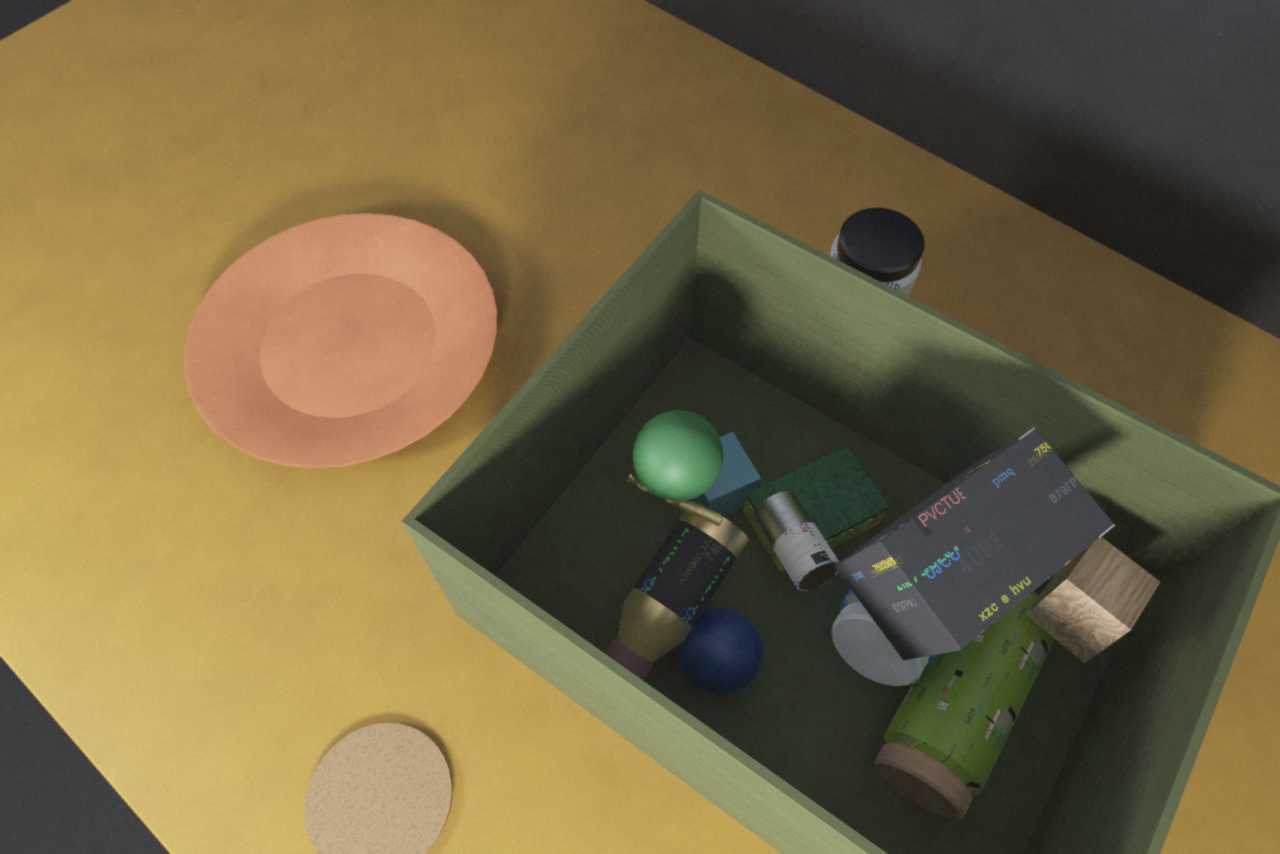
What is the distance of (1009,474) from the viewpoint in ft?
1.616

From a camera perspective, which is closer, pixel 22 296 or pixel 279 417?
pixel 279 417

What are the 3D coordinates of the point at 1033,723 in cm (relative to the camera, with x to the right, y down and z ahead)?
(26.5, 20.0, 60.5)

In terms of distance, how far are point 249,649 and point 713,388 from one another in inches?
15.63

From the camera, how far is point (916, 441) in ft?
2.211

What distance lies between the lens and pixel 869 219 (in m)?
0.638

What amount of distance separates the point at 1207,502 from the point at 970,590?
0.189 meters

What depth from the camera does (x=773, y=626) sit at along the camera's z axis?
2.090 feet

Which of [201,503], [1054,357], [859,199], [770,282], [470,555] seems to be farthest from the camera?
[859,199]

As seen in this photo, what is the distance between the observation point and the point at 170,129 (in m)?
0.882

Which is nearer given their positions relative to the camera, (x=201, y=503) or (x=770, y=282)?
(x=770, y=282)

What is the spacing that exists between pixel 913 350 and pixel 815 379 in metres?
0.106

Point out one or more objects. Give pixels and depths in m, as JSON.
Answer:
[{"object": "plate", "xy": [340, 340], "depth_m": 0.755}, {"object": "sponge", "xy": [826, 498], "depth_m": 0.651}]

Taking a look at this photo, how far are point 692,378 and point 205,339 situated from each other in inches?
15.82

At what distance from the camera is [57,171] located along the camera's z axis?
855 mm

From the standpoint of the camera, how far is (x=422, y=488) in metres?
0.693

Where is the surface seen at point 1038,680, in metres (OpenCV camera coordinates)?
(0.274, 0.175, 0.619)

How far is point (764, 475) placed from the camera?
2.280ft
